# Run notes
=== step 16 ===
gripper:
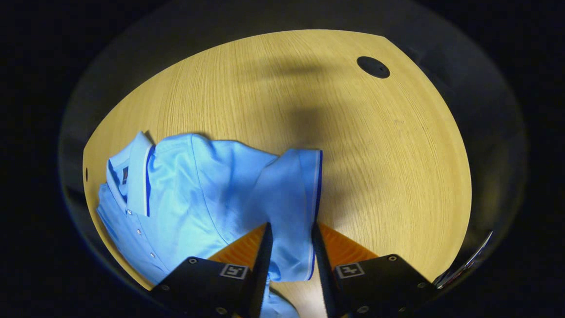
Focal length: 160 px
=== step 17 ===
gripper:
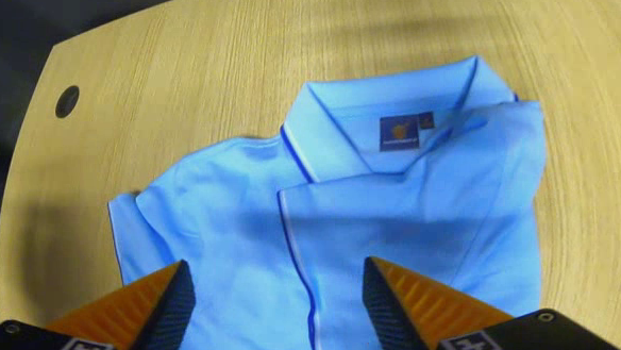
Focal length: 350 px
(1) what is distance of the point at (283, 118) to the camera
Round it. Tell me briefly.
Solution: Close to 11 inches.
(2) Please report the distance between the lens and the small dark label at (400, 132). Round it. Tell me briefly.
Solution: About 10 inches from the camera.
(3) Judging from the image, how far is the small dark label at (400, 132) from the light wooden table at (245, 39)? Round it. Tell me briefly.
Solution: I'd say 7 inches.
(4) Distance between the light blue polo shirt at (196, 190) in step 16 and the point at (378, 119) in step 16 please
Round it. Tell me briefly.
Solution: That's roughly 10 inches.
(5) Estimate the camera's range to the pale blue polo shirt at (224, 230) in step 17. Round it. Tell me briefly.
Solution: 10 inches.
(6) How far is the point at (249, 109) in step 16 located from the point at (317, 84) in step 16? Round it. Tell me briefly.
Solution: Estimated: 4 inches.
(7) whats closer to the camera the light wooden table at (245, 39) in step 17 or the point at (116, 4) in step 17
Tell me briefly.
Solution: The light wooden table at (245, 39) in step 17, I think.
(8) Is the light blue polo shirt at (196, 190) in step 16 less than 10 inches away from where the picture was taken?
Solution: Yes
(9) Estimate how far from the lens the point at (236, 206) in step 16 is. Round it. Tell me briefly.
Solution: Roughly 6 inches.
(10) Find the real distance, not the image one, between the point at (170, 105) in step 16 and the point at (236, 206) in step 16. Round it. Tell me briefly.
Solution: roughly 9 inches
